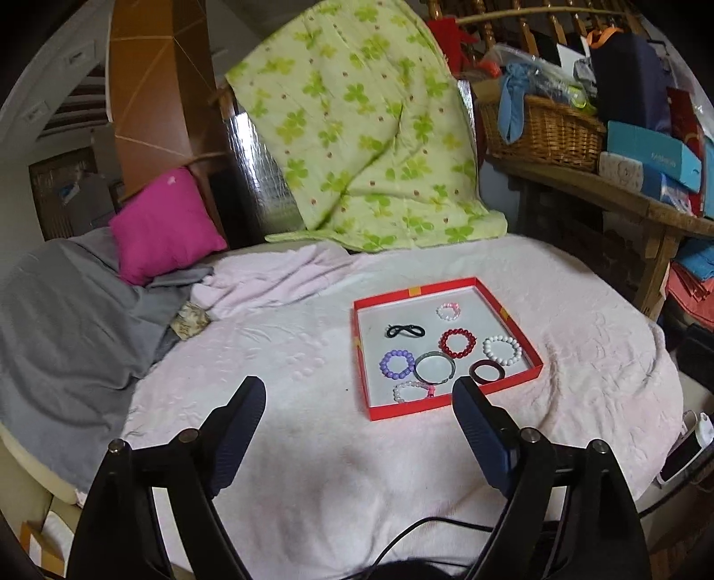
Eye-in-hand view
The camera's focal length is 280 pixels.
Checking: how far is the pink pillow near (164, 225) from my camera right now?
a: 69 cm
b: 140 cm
a: 69 cm
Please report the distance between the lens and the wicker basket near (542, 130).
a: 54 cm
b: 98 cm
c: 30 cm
a: 54 cm
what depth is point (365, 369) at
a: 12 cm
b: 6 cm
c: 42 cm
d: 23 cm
c: 42 cm
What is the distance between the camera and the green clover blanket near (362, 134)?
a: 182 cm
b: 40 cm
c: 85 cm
c: 85 cm
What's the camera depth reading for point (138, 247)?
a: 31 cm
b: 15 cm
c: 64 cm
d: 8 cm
c: 64 cm
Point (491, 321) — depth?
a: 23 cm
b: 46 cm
b: 46 cm
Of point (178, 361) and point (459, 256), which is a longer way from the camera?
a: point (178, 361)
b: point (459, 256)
b: point (459, 256)
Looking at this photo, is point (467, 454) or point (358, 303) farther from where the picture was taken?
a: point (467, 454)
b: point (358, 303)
b: point (358, 303)
